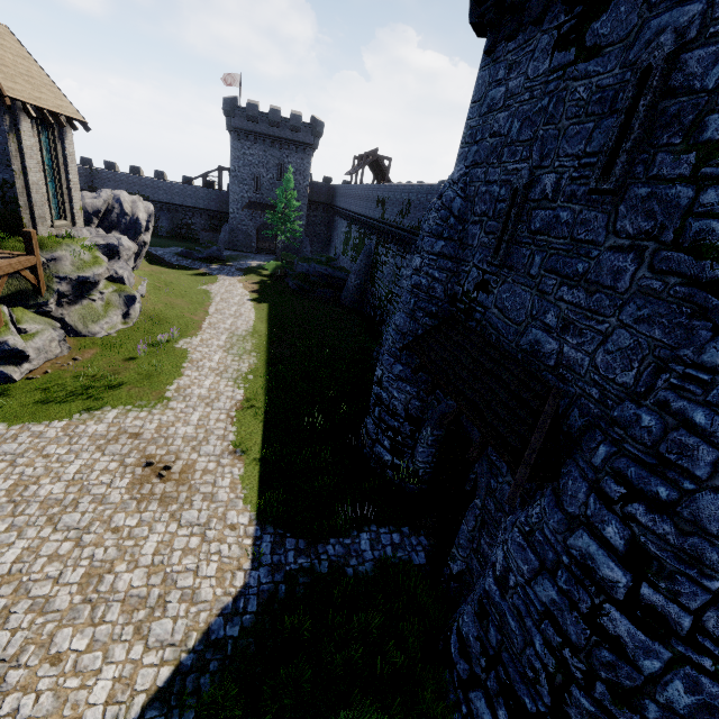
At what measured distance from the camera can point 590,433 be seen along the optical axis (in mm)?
5902

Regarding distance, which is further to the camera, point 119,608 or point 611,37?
point 119,608

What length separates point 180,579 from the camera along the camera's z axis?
8289 millimetres

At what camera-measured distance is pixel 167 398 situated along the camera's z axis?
14477 millimetres

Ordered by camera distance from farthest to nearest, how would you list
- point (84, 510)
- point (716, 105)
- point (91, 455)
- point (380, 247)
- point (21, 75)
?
point (380, 247) > point (21, 75) > point (91, 455) > point (84, 510) > point (716, 105)

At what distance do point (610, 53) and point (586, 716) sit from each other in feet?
33.5

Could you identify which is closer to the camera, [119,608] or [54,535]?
[119,608]

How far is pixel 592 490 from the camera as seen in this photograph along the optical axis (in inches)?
212

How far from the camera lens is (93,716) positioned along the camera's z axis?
607cm

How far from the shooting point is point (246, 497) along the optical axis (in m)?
10.8

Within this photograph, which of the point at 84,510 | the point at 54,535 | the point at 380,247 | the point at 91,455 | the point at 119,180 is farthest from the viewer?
the point at 119,180

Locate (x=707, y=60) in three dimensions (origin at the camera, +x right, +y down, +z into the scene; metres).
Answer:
(4.53, -3.90, 4.68)

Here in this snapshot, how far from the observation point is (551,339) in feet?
22.6

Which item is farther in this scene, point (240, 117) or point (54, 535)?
point (240, 117)

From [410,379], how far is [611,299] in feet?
22.5

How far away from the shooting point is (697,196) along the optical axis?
468cm

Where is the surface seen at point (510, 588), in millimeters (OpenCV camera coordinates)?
(2702, 4089, 6430)

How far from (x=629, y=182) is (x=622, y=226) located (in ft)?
2.18

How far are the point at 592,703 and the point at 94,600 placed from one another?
9.11m

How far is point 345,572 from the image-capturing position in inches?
372

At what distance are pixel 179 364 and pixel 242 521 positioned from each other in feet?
32.5

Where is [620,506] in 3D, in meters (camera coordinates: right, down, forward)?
(3.54, 1.99, 4.88)

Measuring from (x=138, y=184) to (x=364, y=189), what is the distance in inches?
1280
